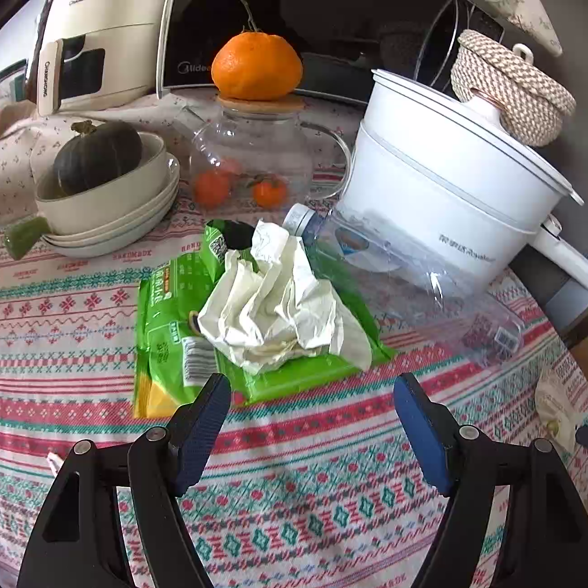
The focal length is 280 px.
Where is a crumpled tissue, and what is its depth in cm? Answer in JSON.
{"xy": [277, 312], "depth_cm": 14.7}
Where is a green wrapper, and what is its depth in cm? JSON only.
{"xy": [173, 344], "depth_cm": 15.8}
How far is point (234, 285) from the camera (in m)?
0.158
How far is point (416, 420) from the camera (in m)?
0.086
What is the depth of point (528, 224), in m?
0.184
